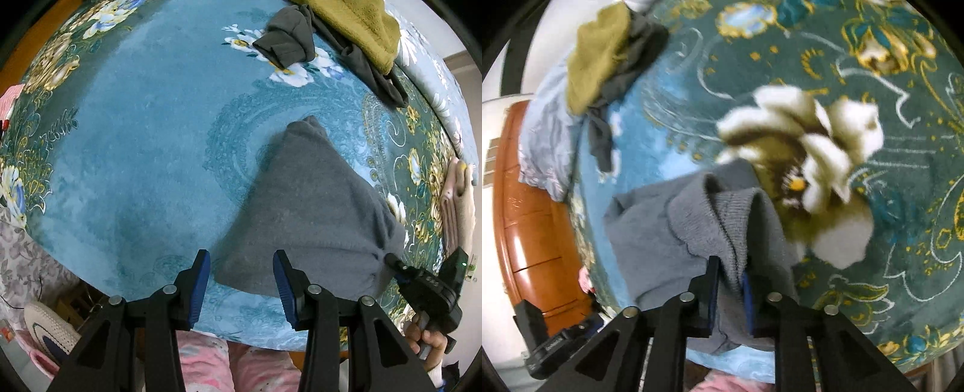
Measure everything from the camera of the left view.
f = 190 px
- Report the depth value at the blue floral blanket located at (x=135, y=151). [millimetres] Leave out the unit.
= 203
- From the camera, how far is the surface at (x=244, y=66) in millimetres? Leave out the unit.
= 212
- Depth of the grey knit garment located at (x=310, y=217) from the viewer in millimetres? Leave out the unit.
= 199
